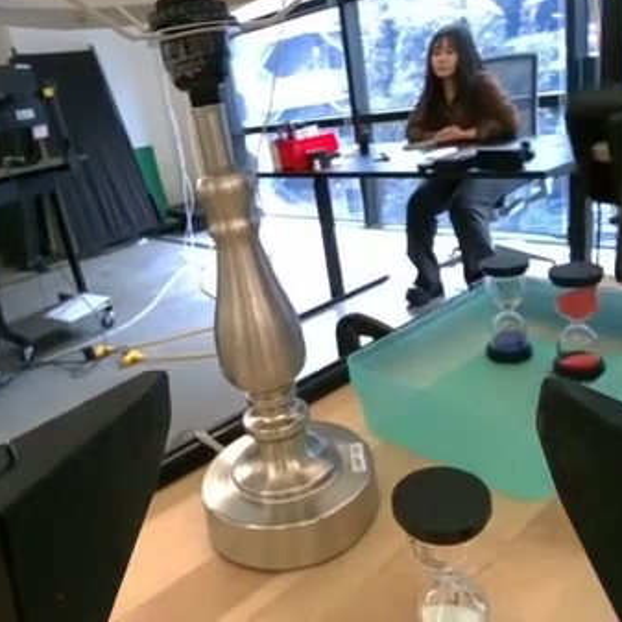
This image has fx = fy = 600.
**Question:** Suppose the planner mirrors the frame horizontally. Which side, right or left, holds the small hourglass seen at (440,495)?
**Answer:** Left

**Question:** Would the horizontal pixel coordinate of the centre be smaller than that of the teal tray seen at (447,401)?
**Answer:** Yes

